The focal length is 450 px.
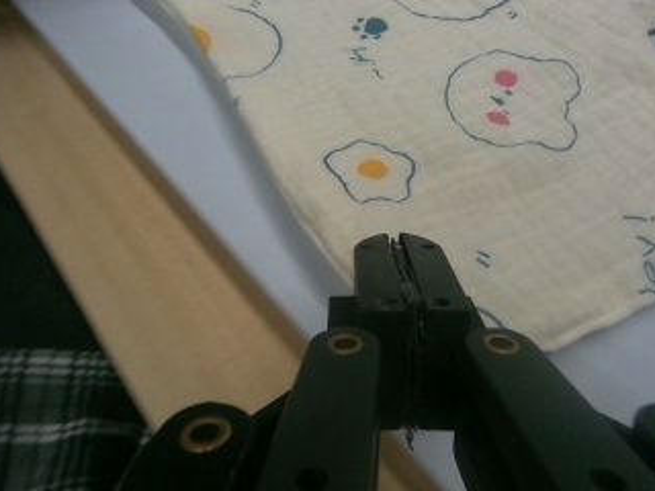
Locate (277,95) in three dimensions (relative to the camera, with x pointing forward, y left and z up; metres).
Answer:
(0.205, 0.023, 0.069)

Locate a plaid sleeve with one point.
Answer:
(15,408)

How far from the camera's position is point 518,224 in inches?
6.46

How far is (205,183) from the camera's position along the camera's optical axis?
190 mm

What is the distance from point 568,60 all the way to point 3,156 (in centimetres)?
27.2

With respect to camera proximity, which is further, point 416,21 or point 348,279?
point 416,21

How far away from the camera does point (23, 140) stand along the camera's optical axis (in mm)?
215

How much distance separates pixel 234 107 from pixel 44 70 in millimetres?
114

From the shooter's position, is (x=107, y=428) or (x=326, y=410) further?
(x=107, y=428)

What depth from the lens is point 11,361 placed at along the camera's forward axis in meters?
0.226

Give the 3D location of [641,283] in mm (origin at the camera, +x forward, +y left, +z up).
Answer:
(143, -106, -13)

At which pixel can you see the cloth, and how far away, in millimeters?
(537, 154), 181 millimeters

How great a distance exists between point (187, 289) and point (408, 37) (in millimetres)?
164

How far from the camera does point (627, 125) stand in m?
0.187

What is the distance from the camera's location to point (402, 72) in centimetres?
21.1

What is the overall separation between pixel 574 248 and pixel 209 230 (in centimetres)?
13.8

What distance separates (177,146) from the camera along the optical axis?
201 mm

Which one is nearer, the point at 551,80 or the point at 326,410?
the point at 326,410

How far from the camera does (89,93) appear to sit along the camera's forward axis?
0.738 feet
